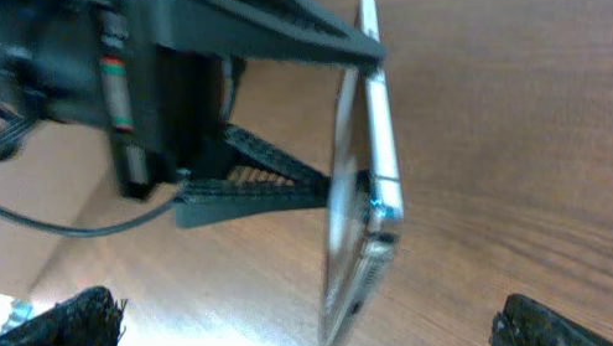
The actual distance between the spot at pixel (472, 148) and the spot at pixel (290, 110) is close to 27 cm.
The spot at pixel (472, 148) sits 35 cm from the camera.
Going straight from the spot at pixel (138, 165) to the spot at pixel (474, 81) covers 32 cm.
